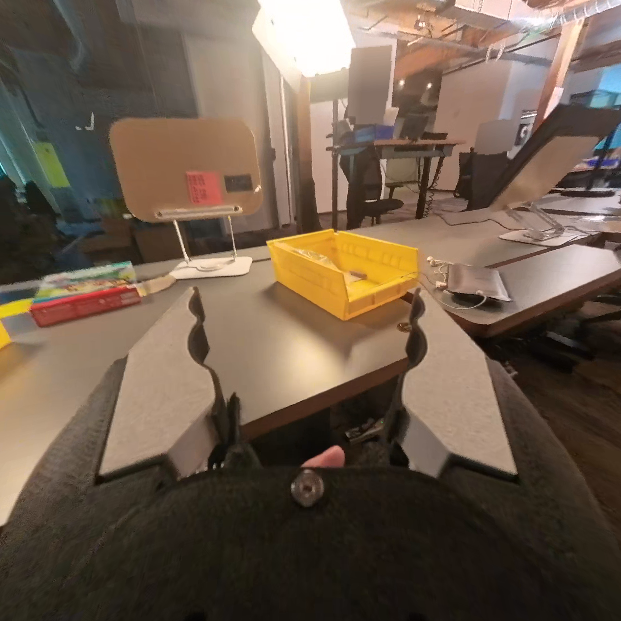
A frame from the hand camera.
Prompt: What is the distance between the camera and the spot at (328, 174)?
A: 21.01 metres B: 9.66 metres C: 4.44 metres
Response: C: 4.44 metres

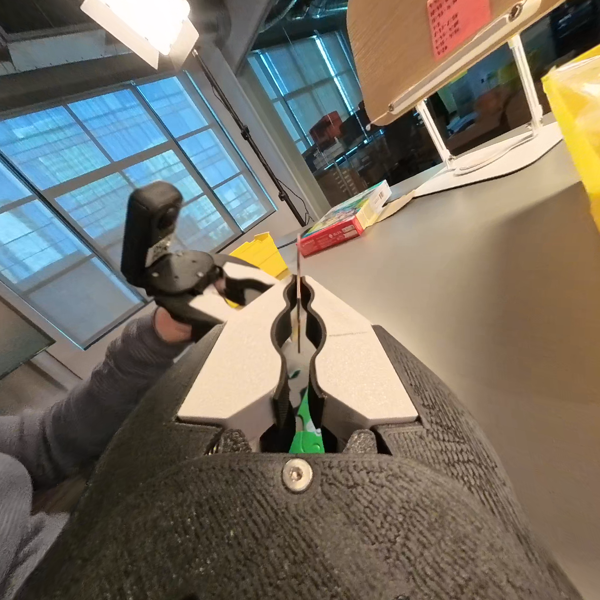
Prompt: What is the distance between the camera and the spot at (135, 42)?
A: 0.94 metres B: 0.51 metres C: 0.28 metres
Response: A: 0.94 metres

